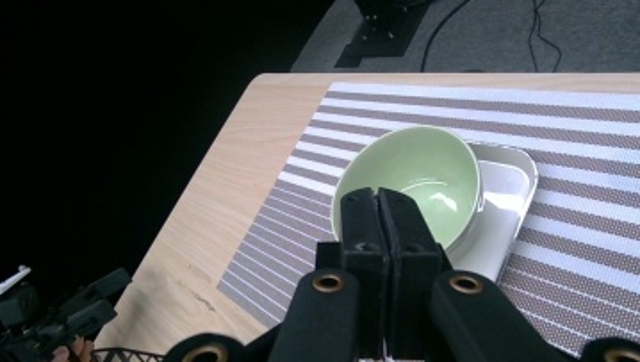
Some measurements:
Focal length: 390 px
| the spot at (394, 305) distance to camera (metres) | 0.079 |
| real distance the spot at (544, 225) to the spot at (628, 147) (metres) | 0.081 |
| the spot at (544, 225) z-depth (metres) | 0.279 |
| lens-to-spot at (368, 302) distance (metres) | 0.079 |
| Distance (the spot at (368, 302), the spot at (59, 334)) (metres) | 0.436 |
| the spot at (628, 147) depth (metres) | 0.270 |
